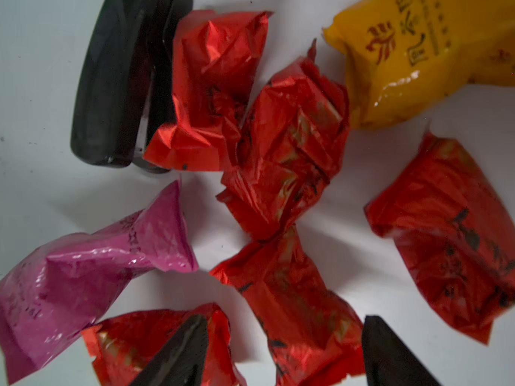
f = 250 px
To line up with the red bag at pixel column 302, row 305, the gripper must shift right.
The camera is separated from the red bag at pixel column 302, row 305 by 5 in.
